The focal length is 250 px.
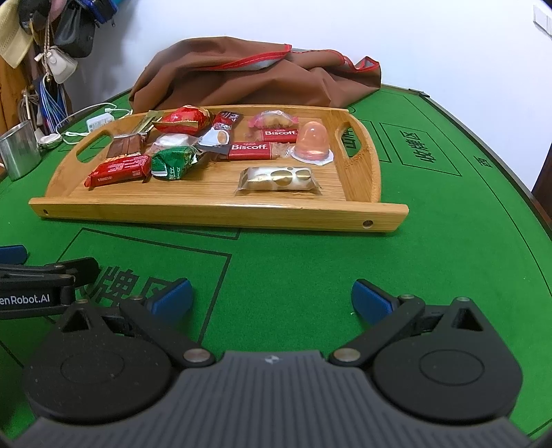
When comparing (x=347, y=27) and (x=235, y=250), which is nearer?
(x=235, y=250)

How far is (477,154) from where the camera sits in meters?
0.341

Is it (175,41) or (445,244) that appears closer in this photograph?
(445,244)

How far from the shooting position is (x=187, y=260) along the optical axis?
0.579 feet

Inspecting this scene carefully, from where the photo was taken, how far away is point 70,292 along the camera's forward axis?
0.355 feet

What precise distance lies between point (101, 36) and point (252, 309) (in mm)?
1178

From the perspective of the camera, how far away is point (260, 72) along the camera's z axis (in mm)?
345

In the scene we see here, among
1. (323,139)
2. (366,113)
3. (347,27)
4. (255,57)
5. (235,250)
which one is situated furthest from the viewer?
(347,27)

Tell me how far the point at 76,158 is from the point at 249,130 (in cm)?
23.3

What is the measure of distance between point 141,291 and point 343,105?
440 millimetres

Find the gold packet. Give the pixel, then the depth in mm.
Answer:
(279, 179), 212 mm

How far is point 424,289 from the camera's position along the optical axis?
0.154 meters

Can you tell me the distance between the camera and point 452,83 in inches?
24.43

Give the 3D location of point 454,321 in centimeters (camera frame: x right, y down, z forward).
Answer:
(6.3, 3.5, 6.7)

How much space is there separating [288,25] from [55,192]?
2.517 ft

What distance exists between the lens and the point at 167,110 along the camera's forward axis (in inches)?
14.57

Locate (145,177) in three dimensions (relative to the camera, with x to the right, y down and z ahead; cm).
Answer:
(-13.0, -4.4, 24.0)

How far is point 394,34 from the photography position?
0.576 meters
